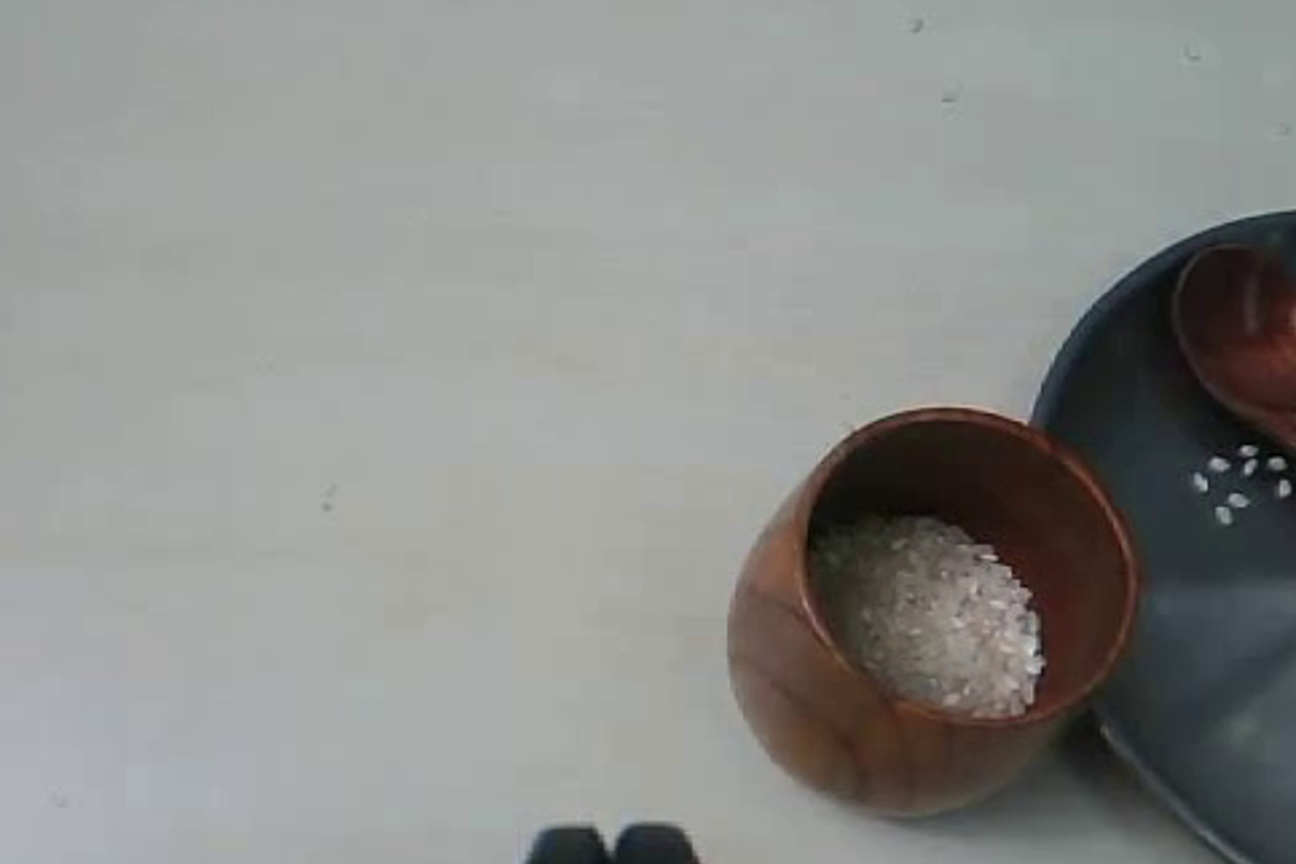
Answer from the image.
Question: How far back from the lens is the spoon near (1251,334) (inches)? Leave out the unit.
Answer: 14.1

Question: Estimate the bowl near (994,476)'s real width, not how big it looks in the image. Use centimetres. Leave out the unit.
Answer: 8.7

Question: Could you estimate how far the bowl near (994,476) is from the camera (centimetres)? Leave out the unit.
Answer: 27.8

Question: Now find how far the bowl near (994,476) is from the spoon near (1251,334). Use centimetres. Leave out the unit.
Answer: 13.0

